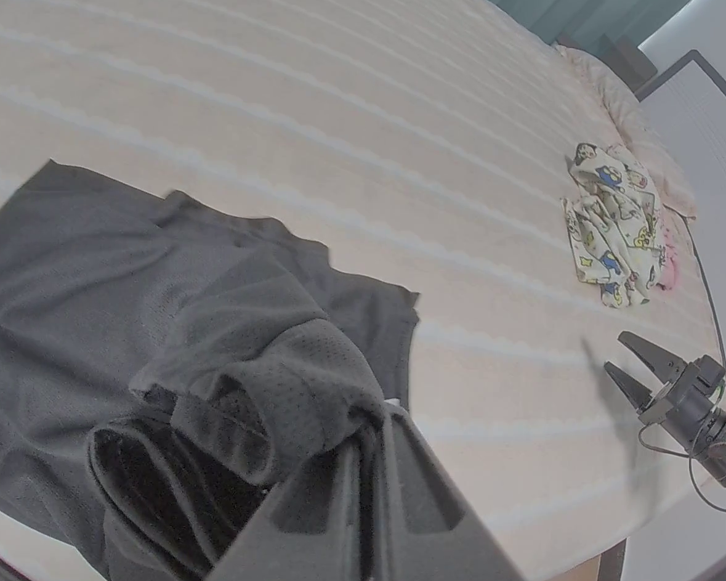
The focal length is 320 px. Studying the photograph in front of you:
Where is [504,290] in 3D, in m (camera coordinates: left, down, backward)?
(-0.148, 0.003, -0.320)

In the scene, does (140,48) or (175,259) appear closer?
(175,259)

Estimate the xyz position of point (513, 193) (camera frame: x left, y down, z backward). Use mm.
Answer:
(-200, -124, -386)

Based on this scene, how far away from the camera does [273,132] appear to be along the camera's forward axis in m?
0.26

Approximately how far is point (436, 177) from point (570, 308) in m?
0.24

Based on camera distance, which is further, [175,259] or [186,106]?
[186,106]

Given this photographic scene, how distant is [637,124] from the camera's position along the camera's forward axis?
2.281 feet

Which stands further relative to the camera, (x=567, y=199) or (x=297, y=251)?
(x=567, y=199)

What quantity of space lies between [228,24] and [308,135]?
19.3 cm

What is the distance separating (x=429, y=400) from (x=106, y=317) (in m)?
0.23

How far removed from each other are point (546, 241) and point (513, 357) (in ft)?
0.59

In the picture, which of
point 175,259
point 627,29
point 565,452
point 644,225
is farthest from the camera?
point 627,29

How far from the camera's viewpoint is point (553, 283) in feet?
1.19

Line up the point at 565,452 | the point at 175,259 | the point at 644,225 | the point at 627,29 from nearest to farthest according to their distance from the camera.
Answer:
1. the point at 175,259
2. the point at 565,452
3. the point at 644,225
4. the point at 627,29

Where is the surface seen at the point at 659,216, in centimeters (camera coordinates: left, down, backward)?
(-51.6, -10.9, -41.9)

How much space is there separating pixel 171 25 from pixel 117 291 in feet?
1.01

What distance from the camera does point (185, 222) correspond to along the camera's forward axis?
0.632 feet

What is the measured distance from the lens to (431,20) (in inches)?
19.66

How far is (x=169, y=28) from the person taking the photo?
243 millimetres

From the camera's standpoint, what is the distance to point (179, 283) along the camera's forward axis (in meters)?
0.17

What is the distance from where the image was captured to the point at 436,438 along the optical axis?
0.24 m

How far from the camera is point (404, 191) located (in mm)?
304

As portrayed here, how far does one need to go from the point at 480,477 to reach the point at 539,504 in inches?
3.45
